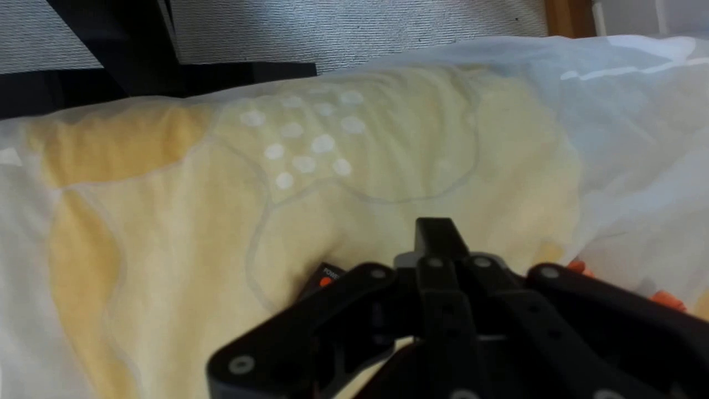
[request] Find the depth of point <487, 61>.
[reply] about 35.5 cm
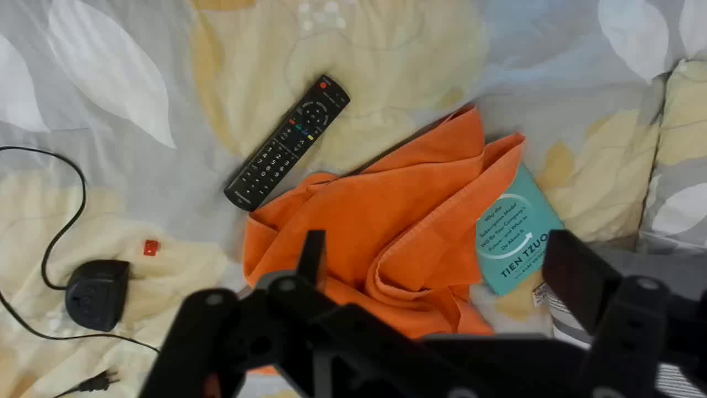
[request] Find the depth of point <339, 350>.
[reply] about 8.6 cm
